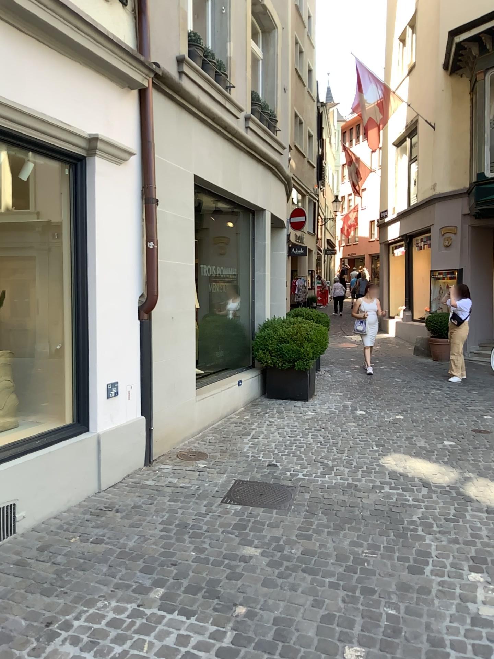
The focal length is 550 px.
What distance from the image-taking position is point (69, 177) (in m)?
4.11

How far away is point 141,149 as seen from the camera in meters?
4.60

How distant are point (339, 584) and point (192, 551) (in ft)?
2.86

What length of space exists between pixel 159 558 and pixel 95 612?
0.56m

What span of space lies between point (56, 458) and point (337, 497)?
2044mm

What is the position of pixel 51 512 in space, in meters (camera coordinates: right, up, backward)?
(-1.31, -1.23, -3.66)

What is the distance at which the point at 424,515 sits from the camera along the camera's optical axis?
3.83m

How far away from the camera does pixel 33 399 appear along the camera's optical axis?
184 inches

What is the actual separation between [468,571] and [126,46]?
424 cm

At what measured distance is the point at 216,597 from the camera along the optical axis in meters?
2.77

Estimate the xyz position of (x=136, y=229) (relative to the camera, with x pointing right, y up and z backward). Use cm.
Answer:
(-95, 83, -464)

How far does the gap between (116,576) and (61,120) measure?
112 inches

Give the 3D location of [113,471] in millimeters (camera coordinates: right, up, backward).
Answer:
(-1065, -1133, -4324)

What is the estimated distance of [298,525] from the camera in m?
3.62

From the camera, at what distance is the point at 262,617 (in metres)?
2.61

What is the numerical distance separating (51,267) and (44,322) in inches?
18.0

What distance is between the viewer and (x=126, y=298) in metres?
4.52

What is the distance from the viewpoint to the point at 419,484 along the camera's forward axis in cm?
441
